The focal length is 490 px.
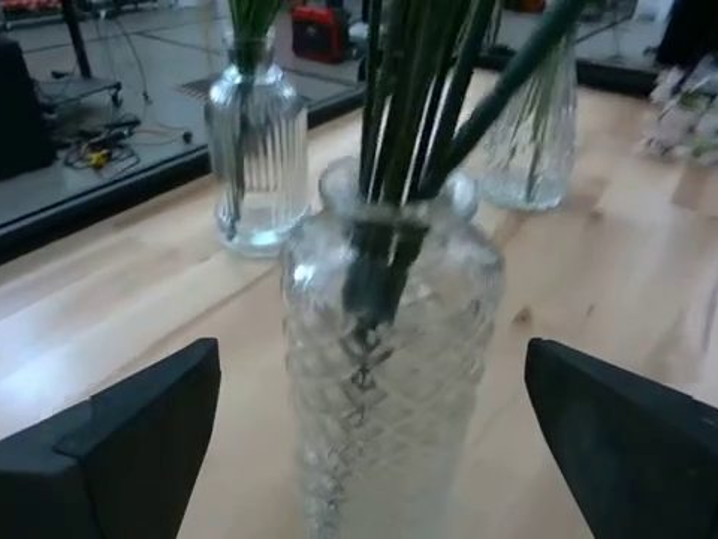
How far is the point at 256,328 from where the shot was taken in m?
0.259

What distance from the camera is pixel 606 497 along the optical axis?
3.26 inches

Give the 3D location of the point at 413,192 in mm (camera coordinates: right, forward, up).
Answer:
(11, 104, 16)

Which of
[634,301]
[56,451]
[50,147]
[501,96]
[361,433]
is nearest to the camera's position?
[56,451]

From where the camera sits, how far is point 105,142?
2544 mm

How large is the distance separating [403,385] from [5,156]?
8.703 feet

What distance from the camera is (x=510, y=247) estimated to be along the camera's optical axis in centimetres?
33.2

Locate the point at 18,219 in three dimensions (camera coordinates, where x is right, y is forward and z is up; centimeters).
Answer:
(-22.3, 30.2, 3.3)

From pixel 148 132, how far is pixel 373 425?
9.661 feet

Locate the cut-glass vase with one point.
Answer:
(389, 345)

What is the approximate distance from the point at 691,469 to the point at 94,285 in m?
0.298

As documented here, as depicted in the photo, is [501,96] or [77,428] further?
[501,96]

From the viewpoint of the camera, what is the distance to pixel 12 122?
2091 millimetres

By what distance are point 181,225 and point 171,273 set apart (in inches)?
2.28

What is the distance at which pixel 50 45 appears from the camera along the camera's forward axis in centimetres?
355.0

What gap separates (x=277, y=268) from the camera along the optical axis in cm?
30.2

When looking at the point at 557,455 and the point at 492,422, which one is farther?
the point at 492,422

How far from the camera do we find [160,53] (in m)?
3.984
